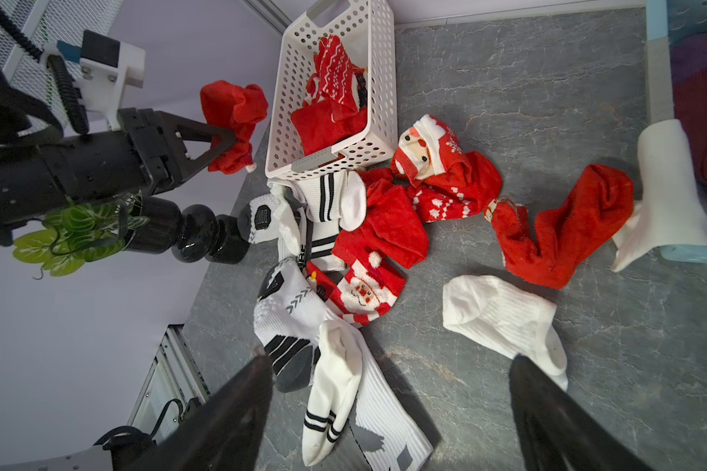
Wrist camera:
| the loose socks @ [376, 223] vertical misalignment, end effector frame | down by 7.8 cm |
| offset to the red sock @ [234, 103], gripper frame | left by 17.0 cm / up by 5.5 cm / forward by 25.8 cm |
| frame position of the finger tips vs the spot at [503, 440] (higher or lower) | higher |
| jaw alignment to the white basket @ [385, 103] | left by 0.6 cm / up by 4.5 cm |
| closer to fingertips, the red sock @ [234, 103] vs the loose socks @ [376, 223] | the loose socks |
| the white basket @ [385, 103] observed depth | 39.3 cm |
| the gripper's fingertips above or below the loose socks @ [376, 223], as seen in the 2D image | below |
